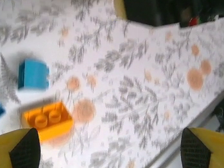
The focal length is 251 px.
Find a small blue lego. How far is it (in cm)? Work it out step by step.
Location: (33, 74)
Opposite edges: (33, 59), (33, 90)
Apparent span = 90 - 59 = 31 px
True span ≈ 3.4 cm
Depth = focal length * true span / apparent span = 251 * 3.4 / 31 = 27.5 cm
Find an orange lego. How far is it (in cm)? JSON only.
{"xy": [47, 119], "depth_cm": 27.3}
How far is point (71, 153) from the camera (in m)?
0.302
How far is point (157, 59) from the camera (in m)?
0.408
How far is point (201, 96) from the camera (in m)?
0.441
